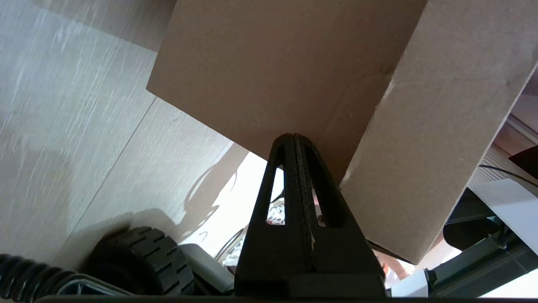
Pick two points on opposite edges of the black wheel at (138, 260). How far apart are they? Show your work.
Real size ~ 11.6 cm
Opposite edges: (87, 259), (186, 261)
Size in the image = sqrt((186 - 87)**2 + (261 - 259)**2) = 99 px
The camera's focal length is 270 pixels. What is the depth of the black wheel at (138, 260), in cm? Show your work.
Distance = focal length * real size / size in the image = 270 * 11.6 / 99 = 31.6 cm
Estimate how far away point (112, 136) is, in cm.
24.5
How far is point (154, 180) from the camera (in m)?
0.335
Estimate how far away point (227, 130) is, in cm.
16.2
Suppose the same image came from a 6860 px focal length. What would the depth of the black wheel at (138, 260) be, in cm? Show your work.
Distance = focal length * real size / size in the image = 6860 * 11.6 / 99 = 803.8 cm
